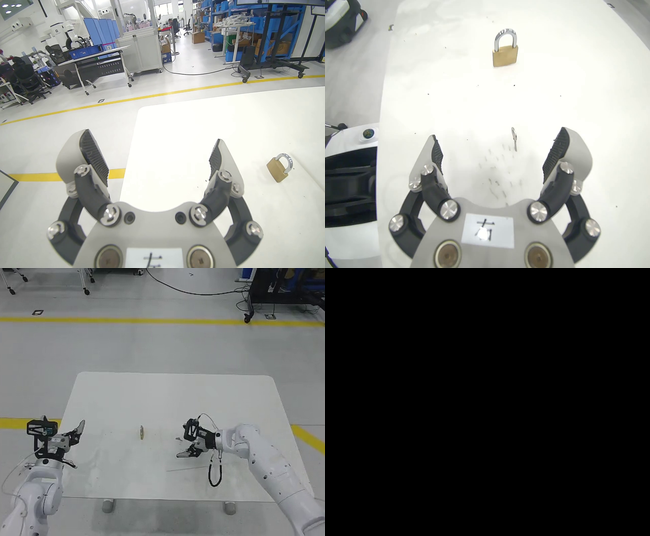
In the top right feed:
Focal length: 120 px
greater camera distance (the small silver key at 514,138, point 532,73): point 532,73
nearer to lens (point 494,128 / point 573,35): point 494,128
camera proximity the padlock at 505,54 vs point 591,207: point 591,207
